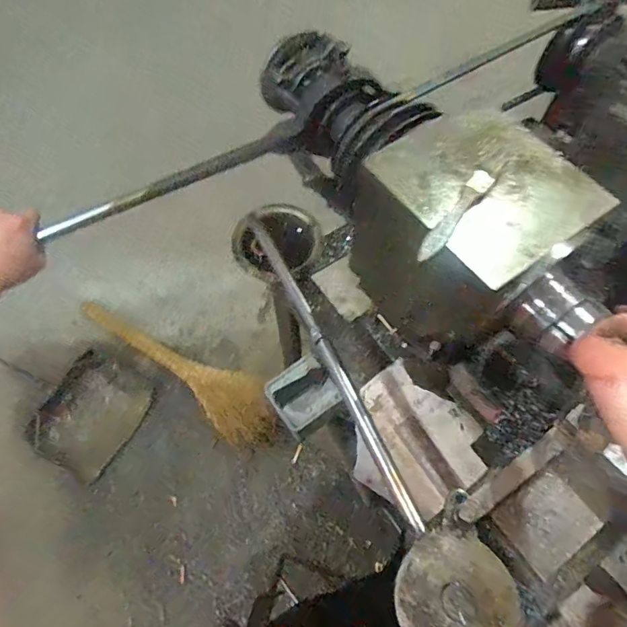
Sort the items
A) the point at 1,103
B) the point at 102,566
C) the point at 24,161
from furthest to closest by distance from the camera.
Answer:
the point at 102,566
the point at 24,161
the point at 1,103

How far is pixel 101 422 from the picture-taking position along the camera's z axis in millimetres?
1373

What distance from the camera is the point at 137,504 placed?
4.137 feet

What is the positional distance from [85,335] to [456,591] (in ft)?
5.08

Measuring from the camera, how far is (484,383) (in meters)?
0.51

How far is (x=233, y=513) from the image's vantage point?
4.174ft

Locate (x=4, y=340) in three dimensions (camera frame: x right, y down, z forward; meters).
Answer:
(-1.001, 0.086, 1.488)

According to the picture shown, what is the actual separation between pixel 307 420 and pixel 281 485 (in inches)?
27.28

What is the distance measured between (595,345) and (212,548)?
3.880 feet

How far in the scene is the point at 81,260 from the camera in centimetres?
145.9

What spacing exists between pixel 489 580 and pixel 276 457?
0.97m

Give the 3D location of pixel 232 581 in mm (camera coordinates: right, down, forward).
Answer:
(-212, 700, 1200)

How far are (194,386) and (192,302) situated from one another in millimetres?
313

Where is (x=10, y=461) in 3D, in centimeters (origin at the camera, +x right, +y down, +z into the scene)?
(-82.8, 40.5, 125.5)

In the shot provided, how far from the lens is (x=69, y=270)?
145.6cm

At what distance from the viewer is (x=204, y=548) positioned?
1235 millimetres

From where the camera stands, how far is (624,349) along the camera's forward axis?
336mm

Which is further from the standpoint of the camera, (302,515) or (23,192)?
(302,515)

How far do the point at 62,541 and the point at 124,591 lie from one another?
201 mm

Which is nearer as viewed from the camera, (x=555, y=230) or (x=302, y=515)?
(x=555, y=230)

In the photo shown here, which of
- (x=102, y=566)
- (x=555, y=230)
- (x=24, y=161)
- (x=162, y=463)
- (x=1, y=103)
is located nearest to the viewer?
(x=555, y=230)

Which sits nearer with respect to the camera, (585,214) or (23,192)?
(585,214)

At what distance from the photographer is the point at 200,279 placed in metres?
1.60
